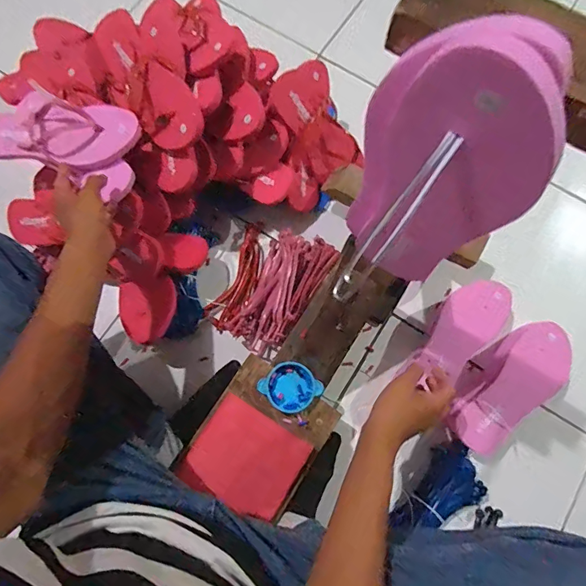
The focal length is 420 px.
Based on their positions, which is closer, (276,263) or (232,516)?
(232,516)

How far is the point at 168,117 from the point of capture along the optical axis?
58.5 centimetres

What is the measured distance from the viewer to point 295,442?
604 mm

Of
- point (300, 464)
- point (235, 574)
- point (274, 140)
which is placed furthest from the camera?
point (274, 140)

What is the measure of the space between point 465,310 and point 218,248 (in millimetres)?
436

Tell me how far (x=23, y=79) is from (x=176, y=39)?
32.6cm

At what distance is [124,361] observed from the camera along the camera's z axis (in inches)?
27.49

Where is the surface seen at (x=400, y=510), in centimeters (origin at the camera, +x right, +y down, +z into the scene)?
(16.8, 34.0, 66.6)

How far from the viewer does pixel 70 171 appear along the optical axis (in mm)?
566

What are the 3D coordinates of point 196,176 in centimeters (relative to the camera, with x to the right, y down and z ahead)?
(-14.9, -18.0, 64.1)

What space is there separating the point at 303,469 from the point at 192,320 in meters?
0.30

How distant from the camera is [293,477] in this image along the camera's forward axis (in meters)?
0.59

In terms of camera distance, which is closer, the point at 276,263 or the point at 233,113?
the point at 233,113

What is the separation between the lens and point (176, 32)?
1.971 feet

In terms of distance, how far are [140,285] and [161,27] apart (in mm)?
380

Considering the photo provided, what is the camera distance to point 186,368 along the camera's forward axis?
71.6cm

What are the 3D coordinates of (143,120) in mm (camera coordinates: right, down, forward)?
(-214, -247, 591)

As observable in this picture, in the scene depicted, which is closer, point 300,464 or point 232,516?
point 232,516

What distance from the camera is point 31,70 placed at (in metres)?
0.72

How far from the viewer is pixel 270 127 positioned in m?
0.67

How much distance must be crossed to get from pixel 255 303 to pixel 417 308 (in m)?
0.29

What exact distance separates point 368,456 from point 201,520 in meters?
0.19

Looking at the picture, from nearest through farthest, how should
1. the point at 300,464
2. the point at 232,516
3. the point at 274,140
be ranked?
1. the point at 232,516
2. the point at 300,464
3. the point at 274,140
